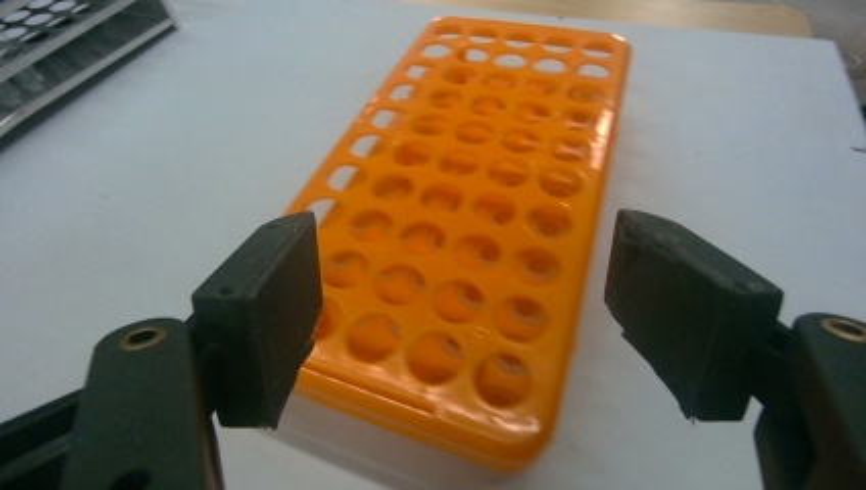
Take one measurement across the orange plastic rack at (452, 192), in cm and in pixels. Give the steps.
Actual size ≈ 12.1 cm
Edges: (296, 201), (587, 258)
Apparent size = √((587 - 296)² + (258 - 201)²) = 297 px
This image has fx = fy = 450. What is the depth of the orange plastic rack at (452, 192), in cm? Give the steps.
Distance = focal length × actual size / apparent size = 450 × 12.1 / 297 = 18.3 cm
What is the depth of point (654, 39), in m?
0.337
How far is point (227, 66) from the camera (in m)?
0.362
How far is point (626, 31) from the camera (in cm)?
34.7
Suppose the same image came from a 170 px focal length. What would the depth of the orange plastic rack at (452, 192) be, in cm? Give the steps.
Distance = focal length × actual size / apparent size = 170 × 12.1 / 297 = 6.9 cm
